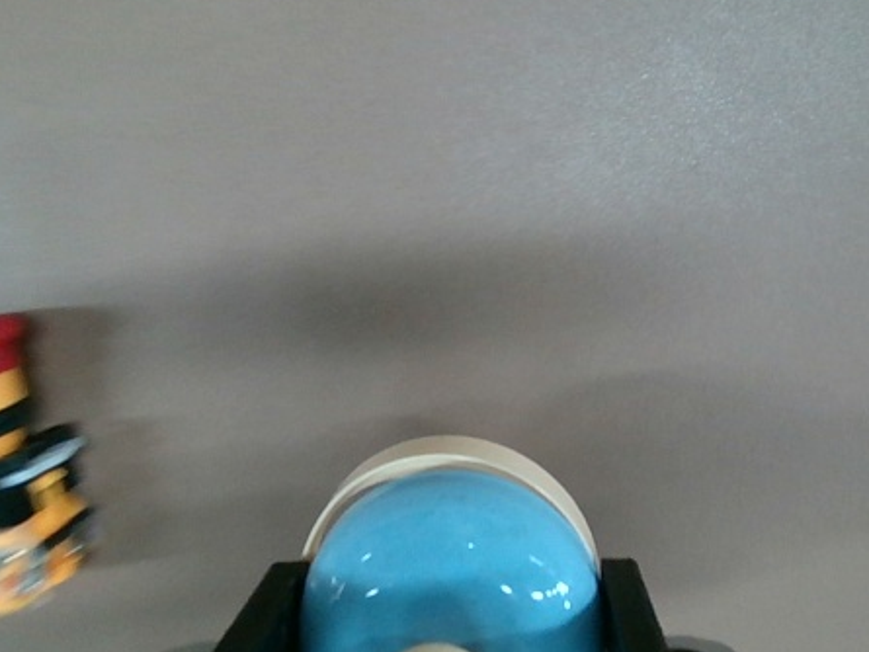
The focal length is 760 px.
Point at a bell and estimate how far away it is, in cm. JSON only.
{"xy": [450, 617], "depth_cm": 12.6}
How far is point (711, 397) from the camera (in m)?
0.21
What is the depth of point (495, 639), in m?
0.13
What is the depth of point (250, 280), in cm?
21.1
